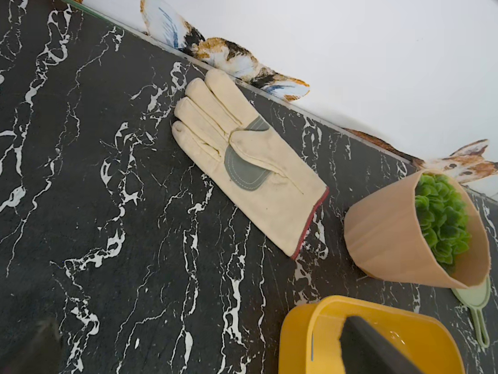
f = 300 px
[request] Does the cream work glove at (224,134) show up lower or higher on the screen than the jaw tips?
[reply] In the camera image, the cream work glove at (224,134) appears higher than the jaw tips.
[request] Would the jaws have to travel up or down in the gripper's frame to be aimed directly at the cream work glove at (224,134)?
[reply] Move the gripper down.
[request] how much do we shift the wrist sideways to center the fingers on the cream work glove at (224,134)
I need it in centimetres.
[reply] Close to 2.7 cm right.
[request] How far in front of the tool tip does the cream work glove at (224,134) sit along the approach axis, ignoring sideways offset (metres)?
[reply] 0.320 m.
